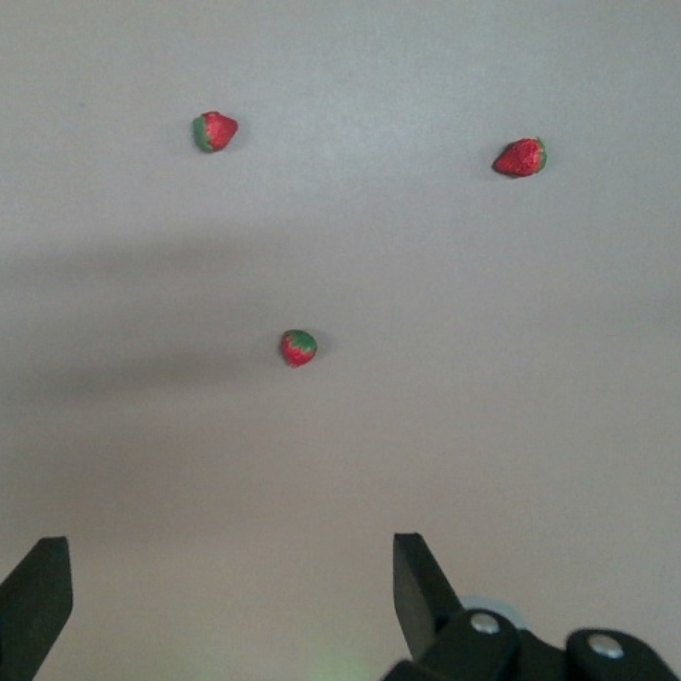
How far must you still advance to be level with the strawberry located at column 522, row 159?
12.4 in
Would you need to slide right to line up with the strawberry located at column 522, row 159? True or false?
true
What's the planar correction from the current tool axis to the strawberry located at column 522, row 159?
8.9 in to the right; 7.0 in up
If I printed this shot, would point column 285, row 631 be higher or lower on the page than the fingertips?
lower
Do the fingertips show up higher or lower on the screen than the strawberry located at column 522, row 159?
lower
